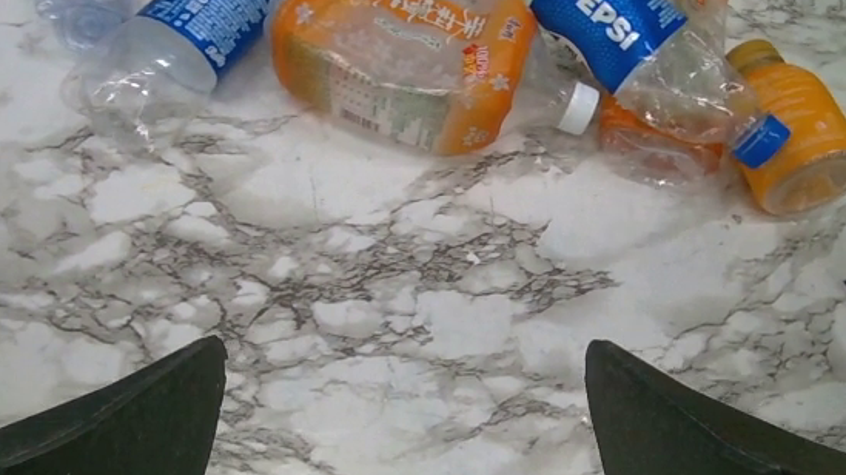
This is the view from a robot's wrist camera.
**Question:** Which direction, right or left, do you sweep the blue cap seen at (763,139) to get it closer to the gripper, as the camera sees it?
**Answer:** left

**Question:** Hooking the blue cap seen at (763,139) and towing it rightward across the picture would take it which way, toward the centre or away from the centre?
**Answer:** away from the centre

